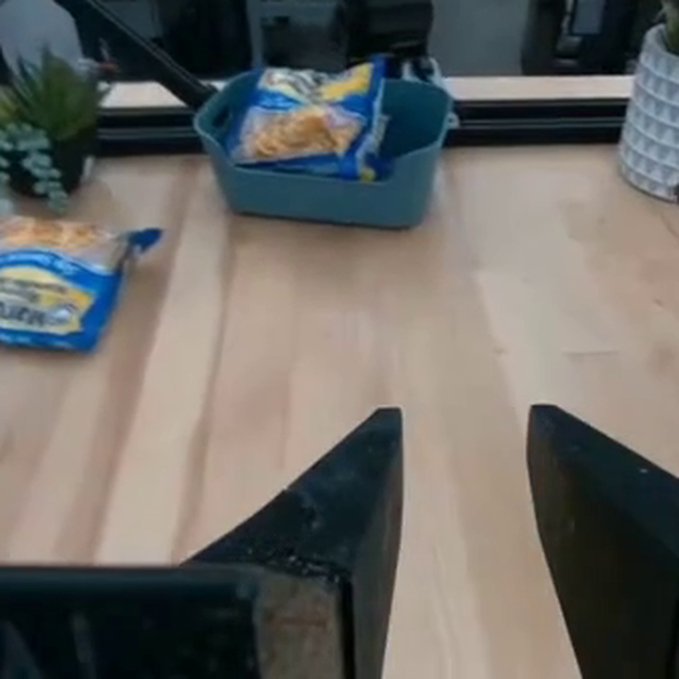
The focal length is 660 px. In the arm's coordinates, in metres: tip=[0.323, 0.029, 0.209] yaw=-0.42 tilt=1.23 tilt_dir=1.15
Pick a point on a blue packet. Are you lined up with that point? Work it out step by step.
Blue packet: at (305, 131)
Spot straight below the gripper: below the picture
Offset right in the picture ≈ -0.082 m
Offset up in the picture ≈ 0.408 m
Picture right, in the arm's axes = (cos(yaw), sin(yaw)) = (cos(-0.42), sin(-0.42)) = (0.913, -0.408)
Picture up, in the arm's axes = (-sin(yaw), cos(yaw)) = (0.408, 0.913)
Move = offset right × picture right + offset up × picture up = -0.082 × (0.913, -0.408) + 0.408 × (0.408, 0.913) = (0.092, 0.406) m
New position = tip + move = (0.323, 0.029) + (0.092, 0.406) = (0.415, 0.435) m
Length of the move = √(0.092² + 0.406²) = 0.416 m
Lined up (within 0.02 m)? 0.416 ≥ 0.02, so no
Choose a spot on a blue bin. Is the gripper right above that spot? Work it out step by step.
Blue bin: at (385, 204)
Spot straight below the gripper: below the picture
Offset right in the picture ≈ -0.020 m
Offset up in the picture ≈ 0.389 m
Picture right, in the arm's axes = (cos(yaw), sin(yaw)) = (cos(-0.42), sin(-0.42)) = (0.913, -0.408)
Picture up, in the arm's axes = (-sin(yaw), cos(yaw)) = (0.408, 0.913)
Move = offset right × picture right + offset up × picture up = -0.020 × (0.913, -0.408) + 0.389 × (0.408, 0.913) = (0.140, 0.363) m
New position = tip + move = (0.323, 0.029) + (0.140, 0.363) = (0.463, 0.392) m
Length of the move = √(0.140² + 0.363²) = 0.389 m
Lined up (within 0.02 m)? 0.389 ≥ 0.02, so no
